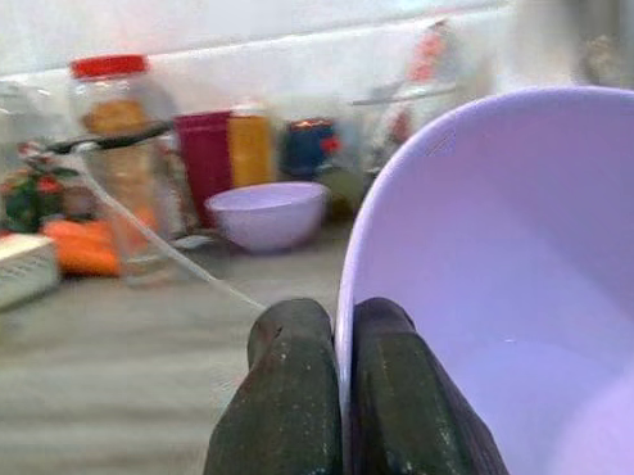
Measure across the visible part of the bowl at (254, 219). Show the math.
Real size ≈ 12.7 cm
Edge pixels: (217, 224), (324, 211)
Size in the image = sqrt((324 - 217)^2 + (224 - 211)^2) = 108 px
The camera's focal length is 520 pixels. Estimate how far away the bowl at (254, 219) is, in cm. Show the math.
Distance = focal length * real size / size in the image = 520 * 12.7 / 108 = 61.1 cm
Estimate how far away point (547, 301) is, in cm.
14.4
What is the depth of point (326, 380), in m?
0.07
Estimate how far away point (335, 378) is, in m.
0.07
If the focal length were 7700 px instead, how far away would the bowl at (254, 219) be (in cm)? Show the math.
Distance = focal length * real size / size in the image = 7700 * 12.7 / 108 = 905.5 cm
